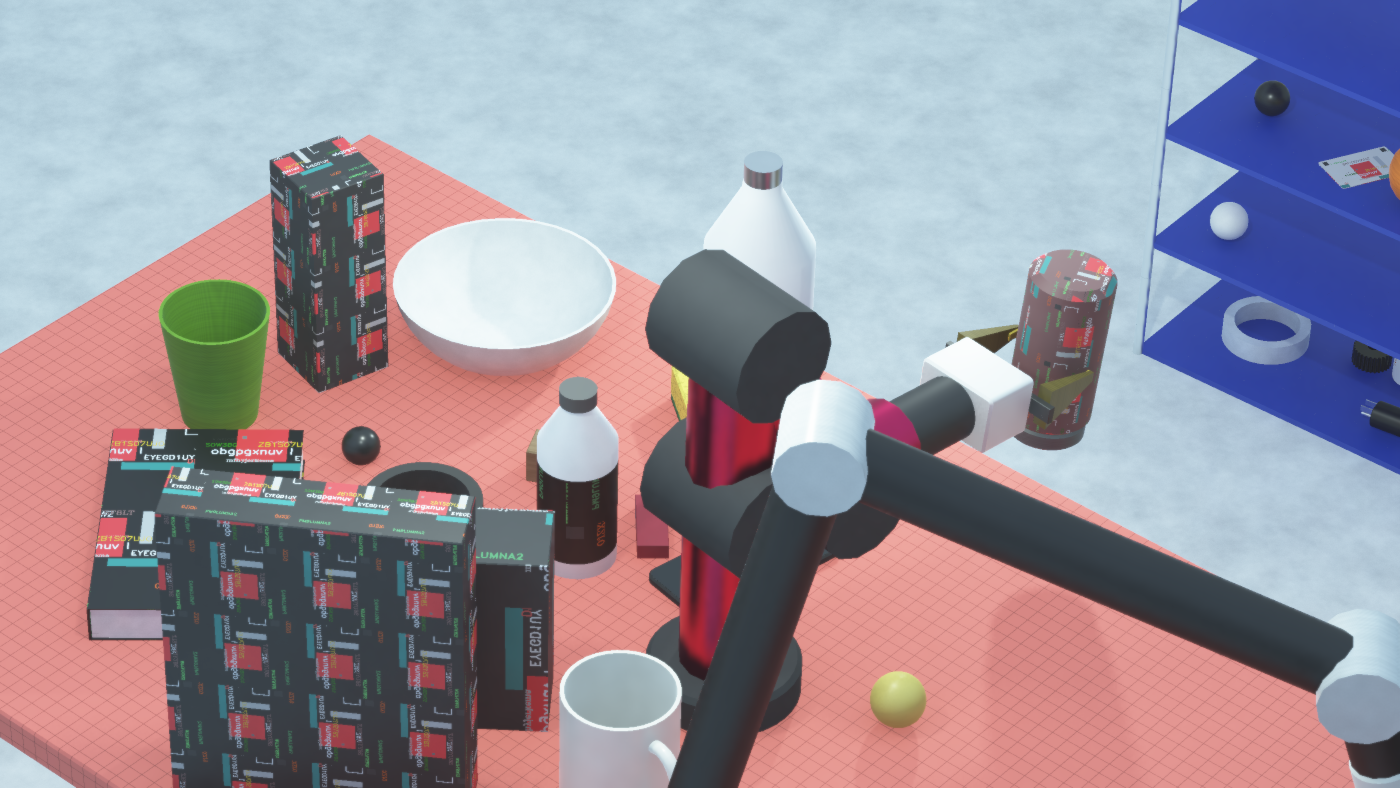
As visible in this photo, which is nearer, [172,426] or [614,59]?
[172,426]

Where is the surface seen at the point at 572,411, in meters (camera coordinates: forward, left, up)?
(3.259, 0.098, -0.013)

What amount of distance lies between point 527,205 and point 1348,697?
245.1 cm

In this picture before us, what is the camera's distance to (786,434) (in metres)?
2.672

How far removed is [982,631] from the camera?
3300 mm

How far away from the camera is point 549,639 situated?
315.7cm

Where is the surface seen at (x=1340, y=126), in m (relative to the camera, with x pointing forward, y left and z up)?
(4.681, -0.709, 0.296)

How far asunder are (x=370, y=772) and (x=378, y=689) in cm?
8.2

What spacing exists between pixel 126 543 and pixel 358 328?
310 millimetres

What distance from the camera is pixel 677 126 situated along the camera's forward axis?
519.4 centimetres

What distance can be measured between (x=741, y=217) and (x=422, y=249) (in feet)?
1.372

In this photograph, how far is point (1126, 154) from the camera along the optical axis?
5170 millimetres

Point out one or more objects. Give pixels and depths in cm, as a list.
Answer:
- ball (898,699): 318.0 cm

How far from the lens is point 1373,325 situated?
15.215 feet

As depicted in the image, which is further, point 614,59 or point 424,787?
point 614,59

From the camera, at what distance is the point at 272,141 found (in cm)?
514.5

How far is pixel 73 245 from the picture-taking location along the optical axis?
16.280 ft
